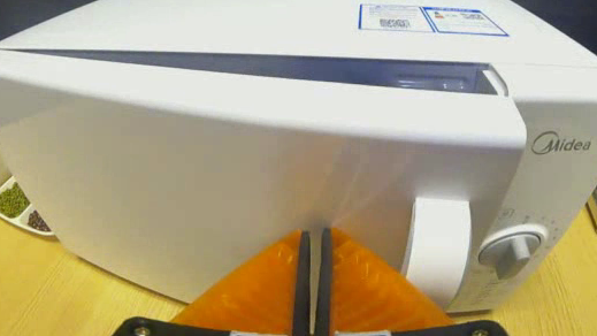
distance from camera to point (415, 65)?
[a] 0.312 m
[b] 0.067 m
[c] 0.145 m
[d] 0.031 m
c
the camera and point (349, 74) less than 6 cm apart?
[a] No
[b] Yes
a
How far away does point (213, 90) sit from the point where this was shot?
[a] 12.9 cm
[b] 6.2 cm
a
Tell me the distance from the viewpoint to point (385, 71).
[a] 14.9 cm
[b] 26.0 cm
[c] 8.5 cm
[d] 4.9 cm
a
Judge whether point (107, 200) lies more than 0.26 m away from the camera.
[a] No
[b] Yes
a
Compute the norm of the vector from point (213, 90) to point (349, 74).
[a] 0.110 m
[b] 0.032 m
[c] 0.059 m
c
